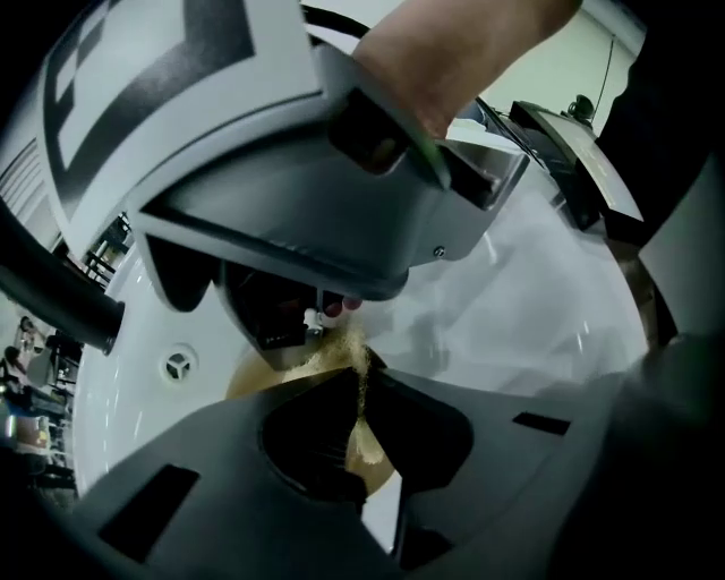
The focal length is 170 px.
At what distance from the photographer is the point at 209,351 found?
3.85 inches

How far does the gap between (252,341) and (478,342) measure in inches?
7.53

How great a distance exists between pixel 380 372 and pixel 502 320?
0.541 feet

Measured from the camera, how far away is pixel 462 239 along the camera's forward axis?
8.5 centimetres

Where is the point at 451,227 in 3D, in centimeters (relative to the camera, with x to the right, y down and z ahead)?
(4.5, -3.0, 7.7)

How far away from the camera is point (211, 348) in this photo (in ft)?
0.328

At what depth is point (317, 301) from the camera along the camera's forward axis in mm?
79

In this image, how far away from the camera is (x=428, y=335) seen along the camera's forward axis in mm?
150

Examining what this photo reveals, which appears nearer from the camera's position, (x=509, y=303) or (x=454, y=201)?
(x=454, y=201)

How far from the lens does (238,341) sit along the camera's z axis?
0.397 feet

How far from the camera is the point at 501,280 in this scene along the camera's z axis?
6.58 inches

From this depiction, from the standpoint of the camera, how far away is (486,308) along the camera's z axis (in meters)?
0.159

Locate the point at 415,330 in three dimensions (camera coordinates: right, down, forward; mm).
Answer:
(50, 40, 152)

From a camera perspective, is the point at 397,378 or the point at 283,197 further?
the point at 397,378

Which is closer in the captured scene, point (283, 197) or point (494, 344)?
point (283, 197)

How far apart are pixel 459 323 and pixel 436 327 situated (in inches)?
1.02

